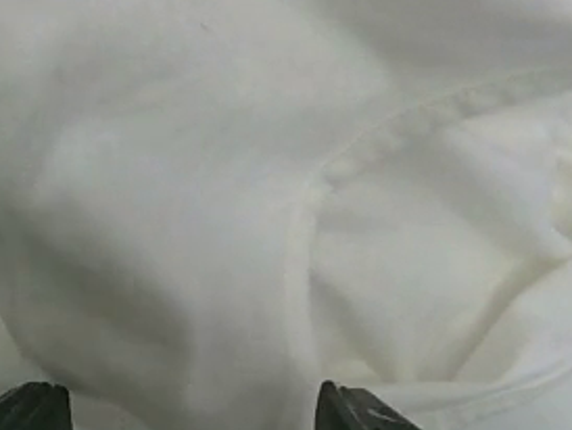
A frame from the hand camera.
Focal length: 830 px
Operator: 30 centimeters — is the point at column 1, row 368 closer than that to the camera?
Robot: yep
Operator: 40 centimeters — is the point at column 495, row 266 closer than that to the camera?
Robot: yep
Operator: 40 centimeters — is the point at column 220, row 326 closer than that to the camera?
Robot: yep
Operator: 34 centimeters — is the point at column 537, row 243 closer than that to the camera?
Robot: yep
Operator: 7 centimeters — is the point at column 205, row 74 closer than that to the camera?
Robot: nope
